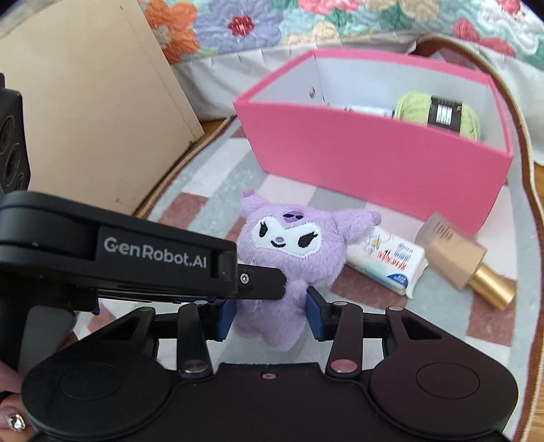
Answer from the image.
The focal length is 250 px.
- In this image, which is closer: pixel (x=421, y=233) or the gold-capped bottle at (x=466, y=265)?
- The gold-capped bottle at (x=466, y=265)
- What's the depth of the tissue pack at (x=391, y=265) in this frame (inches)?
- About 7.5 in
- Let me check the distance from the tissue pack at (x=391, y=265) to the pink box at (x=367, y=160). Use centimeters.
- About 9.7 cm
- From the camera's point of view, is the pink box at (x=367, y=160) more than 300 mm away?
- No
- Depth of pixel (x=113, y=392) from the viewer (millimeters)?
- About 41 mm
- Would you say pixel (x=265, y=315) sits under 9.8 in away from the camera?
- Yes
